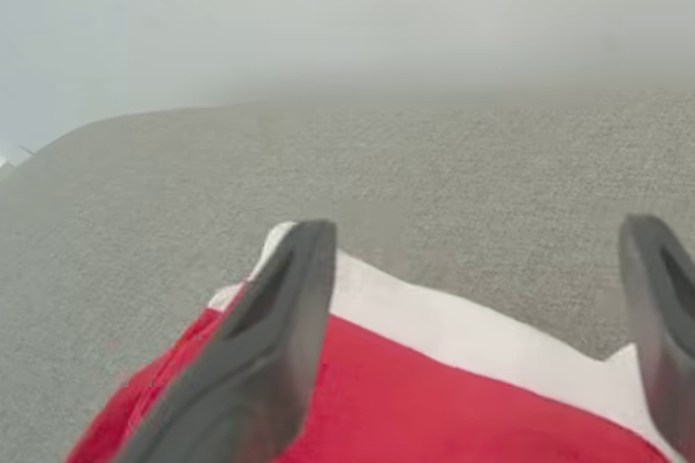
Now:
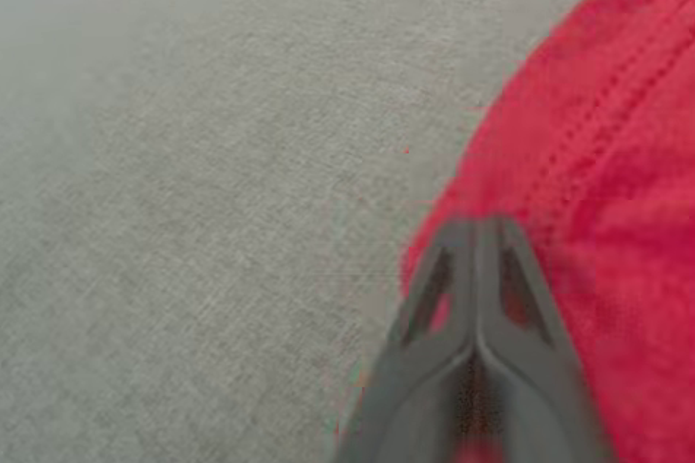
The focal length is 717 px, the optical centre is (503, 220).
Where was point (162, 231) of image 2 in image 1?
out of view
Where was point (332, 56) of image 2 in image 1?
[57, 451]
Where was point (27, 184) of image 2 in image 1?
out of view
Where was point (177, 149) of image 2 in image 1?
out of view
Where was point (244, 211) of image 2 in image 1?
out of view
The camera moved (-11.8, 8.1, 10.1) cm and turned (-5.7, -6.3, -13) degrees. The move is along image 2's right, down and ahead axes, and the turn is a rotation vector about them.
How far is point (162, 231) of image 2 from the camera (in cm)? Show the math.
Same point in image 1: out of view, so can't triangulate
Depth by eye ~ 20.0 cm
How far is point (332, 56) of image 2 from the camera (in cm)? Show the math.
Same point in image 1: (57, 451)
Lens distortion: small
Without the rotation = (57, 451) rotated by (5.7, 6.3, 13) degrees = (138, 275)
Shift in y = 275 - 56 = 219 px
Pixels from centre = 275 - 220 = 55 px
Depth = (focal length * move down - pixels from centre * move ahead) / shift = (717 * 8.1 - 55 * 10.1) / 219 = (5807.7 - 555.5) / 219 = 5252.2 / 219 = 24.0 cm
